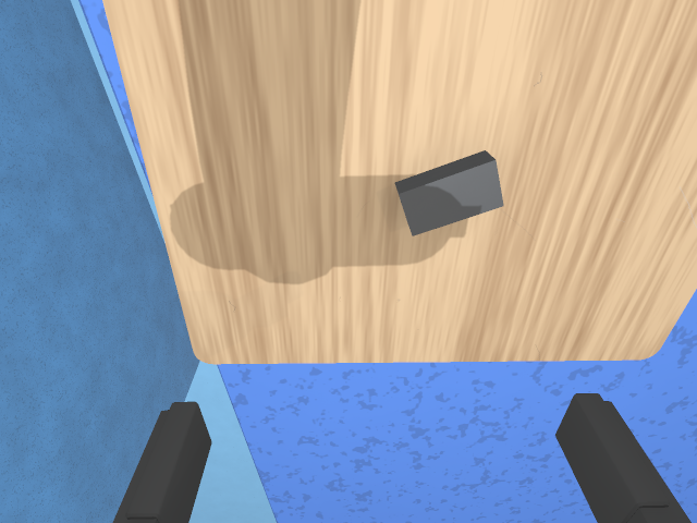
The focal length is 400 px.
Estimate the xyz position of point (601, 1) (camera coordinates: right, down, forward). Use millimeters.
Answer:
(120, -123, 188)

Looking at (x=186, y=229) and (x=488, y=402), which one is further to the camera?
(x=488, y=402)

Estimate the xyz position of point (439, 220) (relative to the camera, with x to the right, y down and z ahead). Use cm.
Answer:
(5.2, -2.3, 22.8)

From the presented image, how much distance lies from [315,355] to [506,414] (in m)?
0.18

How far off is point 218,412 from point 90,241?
799 mm

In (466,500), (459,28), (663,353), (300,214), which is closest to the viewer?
(459,28)

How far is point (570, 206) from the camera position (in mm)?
245

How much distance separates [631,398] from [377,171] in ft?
1.02

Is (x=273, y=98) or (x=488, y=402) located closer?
(x=273, y=98)

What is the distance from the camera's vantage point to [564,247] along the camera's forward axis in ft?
0.86

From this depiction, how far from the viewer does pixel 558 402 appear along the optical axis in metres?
0.35

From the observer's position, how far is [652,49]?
0.656ft

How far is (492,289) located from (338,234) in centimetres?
11.7

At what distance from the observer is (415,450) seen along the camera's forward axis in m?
0.38

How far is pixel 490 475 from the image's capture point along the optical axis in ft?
1.33

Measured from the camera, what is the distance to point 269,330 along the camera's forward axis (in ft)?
0.95

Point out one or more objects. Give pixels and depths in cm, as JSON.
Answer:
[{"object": "block", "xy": [451, 193], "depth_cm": 21.9}]

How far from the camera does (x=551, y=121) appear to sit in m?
0.22
